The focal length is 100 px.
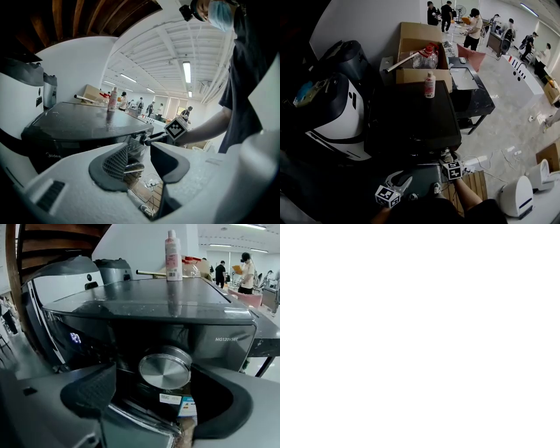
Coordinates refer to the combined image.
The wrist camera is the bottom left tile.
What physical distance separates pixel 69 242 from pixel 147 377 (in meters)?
1.917

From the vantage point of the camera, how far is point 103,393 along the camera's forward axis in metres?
0.081

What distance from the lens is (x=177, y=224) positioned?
782 millimetres

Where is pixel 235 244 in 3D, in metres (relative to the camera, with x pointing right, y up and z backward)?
(4.002, 3.642, -2.060)

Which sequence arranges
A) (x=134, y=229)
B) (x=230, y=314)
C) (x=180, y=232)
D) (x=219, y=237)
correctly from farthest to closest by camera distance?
1. (x=219, y=237)
2. (x=134, y=229)
3. (x=180, y=232)
4. (x=230, y=314)

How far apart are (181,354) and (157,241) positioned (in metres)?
1.613

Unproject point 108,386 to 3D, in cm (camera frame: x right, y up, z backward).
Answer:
(-2.8, -4.5, -8.7)

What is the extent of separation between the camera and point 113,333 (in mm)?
138

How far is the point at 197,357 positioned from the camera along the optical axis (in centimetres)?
11.0

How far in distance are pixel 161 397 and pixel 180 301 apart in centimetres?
17.6

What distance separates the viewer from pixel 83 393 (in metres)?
0.061

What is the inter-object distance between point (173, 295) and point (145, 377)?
0.449ft

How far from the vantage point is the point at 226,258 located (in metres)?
2.945

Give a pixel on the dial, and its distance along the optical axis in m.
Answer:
(164, 370), 0.113 m

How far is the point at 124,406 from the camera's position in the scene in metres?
0.215

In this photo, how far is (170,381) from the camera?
12.0 centimetres

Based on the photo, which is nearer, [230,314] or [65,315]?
[230,314]

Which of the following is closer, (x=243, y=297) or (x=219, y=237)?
(x=243, y=297)
